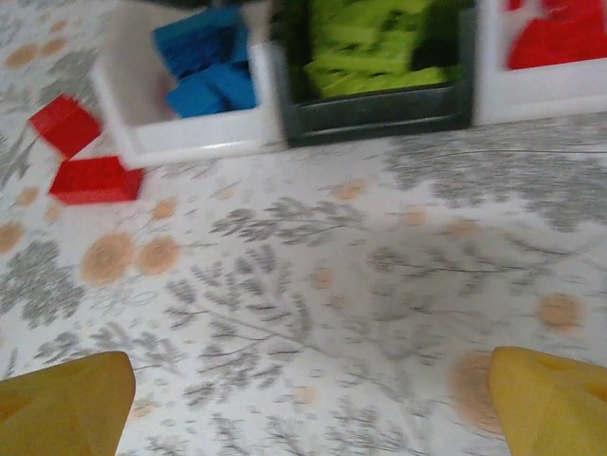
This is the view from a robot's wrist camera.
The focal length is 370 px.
Which gripper side, right or left, should face away from the red lego at [62, 123] for a sideways push, as the camera sees it? Answer: right
After a horizontal mirror of the image, is the blue lego at [193, 99] found to the right or left of the red lego at [62, 123]? Answer: left
